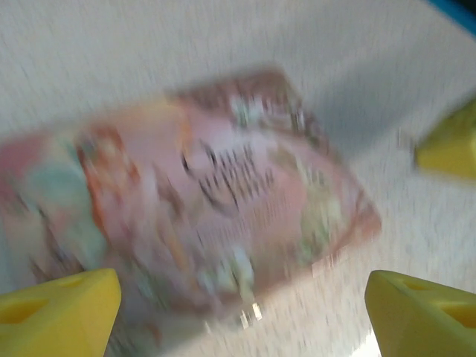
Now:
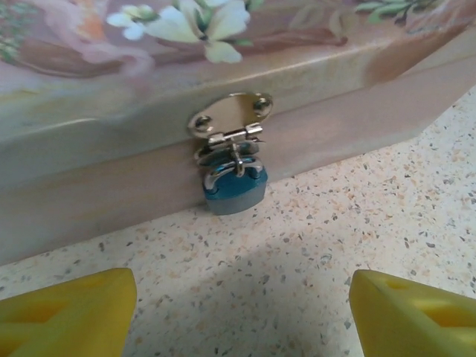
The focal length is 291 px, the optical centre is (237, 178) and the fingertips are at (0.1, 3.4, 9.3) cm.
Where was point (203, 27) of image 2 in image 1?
[236, 279]
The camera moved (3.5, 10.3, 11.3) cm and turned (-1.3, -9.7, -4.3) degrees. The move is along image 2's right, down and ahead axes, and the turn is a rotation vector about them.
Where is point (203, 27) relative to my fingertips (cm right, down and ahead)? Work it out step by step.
In image 1: (236, 279)
Lens distortion: small
Corrected for the turn = (236, 279) rotated by (1.3, 9.7, 4.3) degrees = (278, 274)
Shift in y = 274 - 27 = 247 px
Pixels from centre = 274 - 178 = 96 px
Depth = (focal length * move down - pixels from centre * move ahead) / shift = (291 * 10.3 - 96 * 11.3) / 247 = (2997.3 - 1084.8) / 247 = 1912.5 / 247 = 7.7 cm
Right of the camera = (x - centre x) * depth / focal length = (203 - 237) * 7.7 / 291 = -0.9 cm
Down from the camera = (y - centre y) * depth / focal length = (27 - 178) * 7.7 / 291 = -4.0 cm
Offset = (right, down, depth) - fingertips = (-0.9, -4.0, 7.7) - (0.1, 3.4, 9.3) = (-1.0, -7.4, -1.6) cm
If I closed now, would that point be between the fingertips? no
